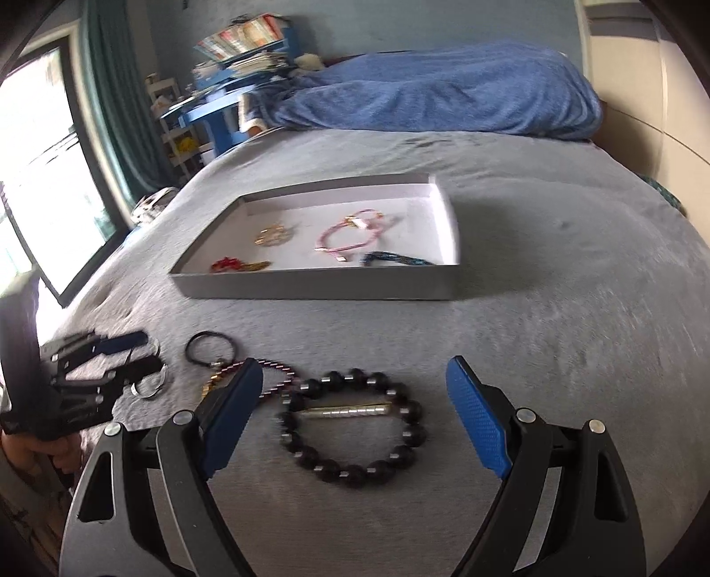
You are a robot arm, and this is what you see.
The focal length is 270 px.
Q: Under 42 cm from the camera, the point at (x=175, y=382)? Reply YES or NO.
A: YES.
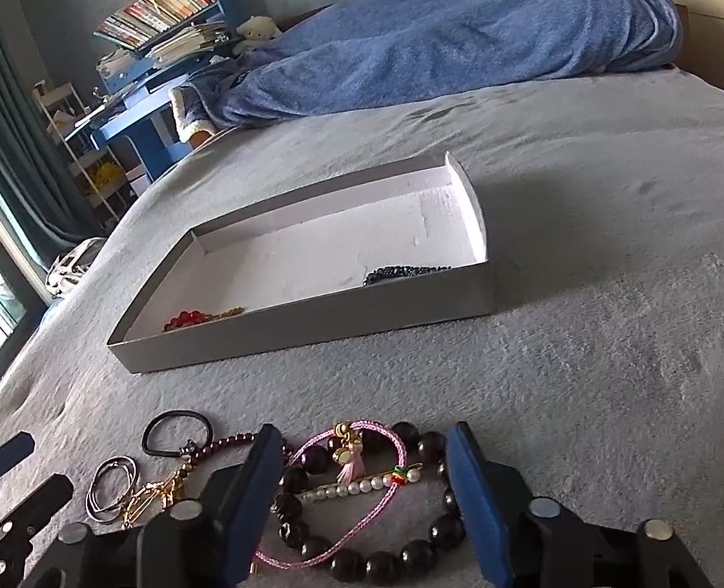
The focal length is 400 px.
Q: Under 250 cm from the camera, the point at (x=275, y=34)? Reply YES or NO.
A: YES.
